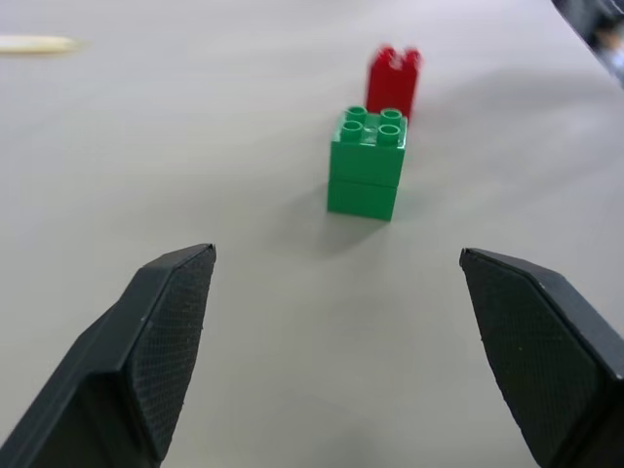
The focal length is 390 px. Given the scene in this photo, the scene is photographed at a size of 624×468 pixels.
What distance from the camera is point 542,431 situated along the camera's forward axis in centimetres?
6.8

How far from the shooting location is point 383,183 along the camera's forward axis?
0.602ft

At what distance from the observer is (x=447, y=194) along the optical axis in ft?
0.68

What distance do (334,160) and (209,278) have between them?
10.1 cm

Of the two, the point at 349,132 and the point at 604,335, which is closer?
the point at 604,335

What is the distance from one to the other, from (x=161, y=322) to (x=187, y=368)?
0.059ft

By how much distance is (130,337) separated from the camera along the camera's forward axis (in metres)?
0.06

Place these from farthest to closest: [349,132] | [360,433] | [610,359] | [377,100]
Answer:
[377,100]
[349,132]
[360,433]
[610,359]

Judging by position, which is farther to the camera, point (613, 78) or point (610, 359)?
point (613, 78)

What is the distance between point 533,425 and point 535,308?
0.02m

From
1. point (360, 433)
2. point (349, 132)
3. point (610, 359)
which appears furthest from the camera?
point (349, 132)

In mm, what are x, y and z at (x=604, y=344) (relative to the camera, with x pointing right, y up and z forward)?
(46, -17, 60)

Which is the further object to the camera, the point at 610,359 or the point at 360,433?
the point at 360,433

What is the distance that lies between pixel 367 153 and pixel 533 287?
0.381 ft

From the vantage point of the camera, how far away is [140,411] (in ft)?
0.20

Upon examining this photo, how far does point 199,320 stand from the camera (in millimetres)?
90

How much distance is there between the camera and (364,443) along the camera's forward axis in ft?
0.29

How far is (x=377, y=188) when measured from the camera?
186 mm

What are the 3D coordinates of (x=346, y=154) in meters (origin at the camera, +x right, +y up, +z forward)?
(0.016, 0.038, 0.179)

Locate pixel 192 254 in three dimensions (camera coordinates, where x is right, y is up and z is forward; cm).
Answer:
(-2.7, -0.4, 8.8)

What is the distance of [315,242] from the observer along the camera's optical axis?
18.4 cm

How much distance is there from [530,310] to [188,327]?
2.67 inches

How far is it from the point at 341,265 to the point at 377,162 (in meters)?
0.05
